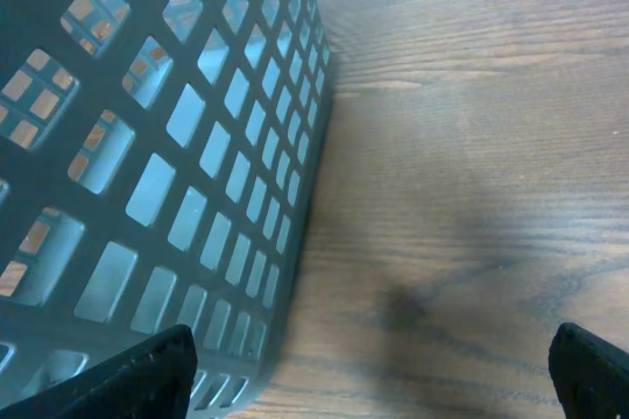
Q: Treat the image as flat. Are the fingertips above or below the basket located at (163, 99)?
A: In the image, the fingertips are below the basket located at (163, 99).
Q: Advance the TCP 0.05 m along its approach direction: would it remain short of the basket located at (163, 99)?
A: yes
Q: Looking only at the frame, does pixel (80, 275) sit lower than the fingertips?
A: No.
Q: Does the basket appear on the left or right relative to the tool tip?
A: From what I can see, left.
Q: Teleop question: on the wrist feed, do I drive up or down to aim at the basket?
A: Should be up.
